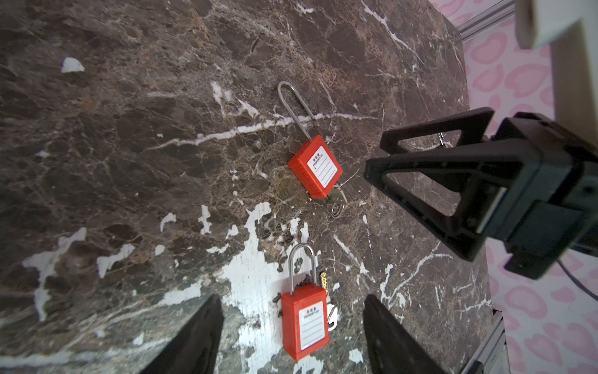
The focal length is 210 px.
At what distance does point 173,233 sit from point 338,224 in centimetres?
16.4

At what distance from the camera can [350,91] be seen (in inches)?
10.67

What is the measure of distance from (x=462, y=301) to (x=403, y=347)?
19.79 inches

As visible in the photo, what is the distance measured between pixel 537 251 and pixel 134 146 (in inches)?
9.33

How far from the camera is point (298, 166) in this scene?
0.20m

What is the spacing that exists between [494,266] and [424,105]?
1.641 feet

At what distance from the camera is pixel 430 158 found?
12.2cm

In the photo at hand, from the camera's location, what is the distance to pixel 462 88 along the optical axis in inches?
20.73

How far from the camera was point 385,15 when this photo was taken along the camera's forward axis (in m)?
0.34

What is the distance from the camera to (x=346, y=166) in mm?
255

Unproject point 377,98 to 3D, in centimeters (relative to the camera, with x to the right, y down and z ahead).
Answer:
(12.7, -12.0, 30.4)

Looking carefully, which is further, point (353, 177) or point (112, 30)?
point (353, 177)

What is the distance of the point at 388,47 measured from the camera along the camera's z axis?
0.34 meters

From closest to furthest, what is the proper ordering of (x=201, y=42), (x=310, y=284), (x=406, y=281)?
(x=201, y=42), (x=310, y=284), (x=406, y=281)

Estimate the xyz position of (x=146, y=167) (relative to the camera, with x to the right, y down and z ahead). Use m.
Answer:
(-0.097, -0.012, 0.141)

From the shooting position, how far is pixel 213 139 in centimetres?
16.7

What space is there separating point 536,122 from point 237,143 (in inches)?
7.96

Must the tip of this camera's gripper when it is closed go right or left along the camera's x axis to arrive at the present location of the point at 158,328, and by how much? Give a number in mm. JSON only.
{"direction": "left", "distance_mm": 86}

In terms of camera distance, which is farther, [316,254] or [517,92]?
[517,92]

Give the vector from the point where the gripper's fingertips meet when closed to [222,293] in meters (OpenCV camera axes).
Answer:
(-0.052, 0.026, 0.068)

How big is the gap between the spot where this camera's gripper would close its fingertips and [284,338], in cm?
11.7

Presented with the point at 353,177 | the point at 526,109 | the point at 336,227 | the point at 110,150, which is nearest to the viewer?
the point at 110,150

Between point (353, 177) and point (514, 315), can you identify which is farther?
point (514, 315)

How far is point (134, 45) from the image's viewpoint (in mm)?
143

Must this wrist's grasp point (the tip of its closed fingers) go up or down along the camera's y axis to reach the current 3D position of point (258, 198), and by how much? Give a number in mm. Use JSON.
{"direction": "up", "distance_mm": 41}

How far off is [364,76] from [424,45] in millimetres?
236

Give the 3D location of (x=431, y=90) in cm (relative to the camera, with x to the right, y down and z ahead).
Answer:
(28.0, -18.0, 41.6)
